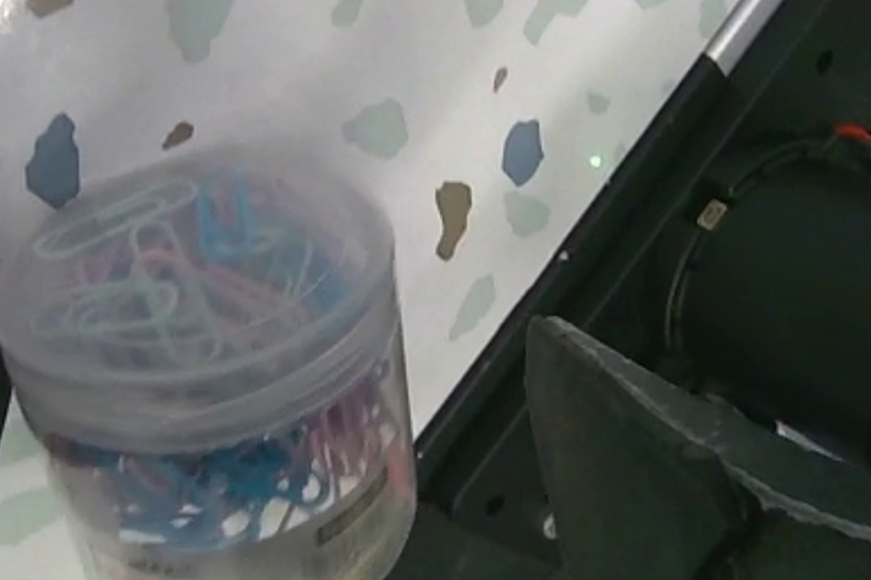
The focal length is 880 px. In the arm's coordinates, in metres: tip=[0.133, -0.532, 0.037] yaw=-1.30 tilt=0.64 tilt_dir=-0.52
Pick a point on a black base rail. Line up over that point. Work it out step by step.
Black base rail: pixel (842, 19)
Spot straight below the gripper: (266, 330)
Offset right in the picture ≈ 0.170 m
Offset up in the picture ≈ 0.035 m
Picture right, in the arm's axes = (cos(yaw), sin(yaw)) = (cos(-1.30), sin(-1.30)) = (0.267, -0.964)
Picture up, in the arm's axes = (-sin(yaw), cos(yaw)) = (0.964, 0.267)
Move = offset right · picture right + offset up · picture up = 0.170 · (0.267, -0.964) + 0.035 · (0.964, 0.267) = (0.079, -0.155) m
Target = tip + move = (0.133, -0.532) + (0.079, -0.155) = (0.212, -0.687) m
Distance to move = √(0.079² + (-0.155)²) = 0.174 m
Lined up before moving (within 0.02 m)? 0.174 ≥ 0.02, so no
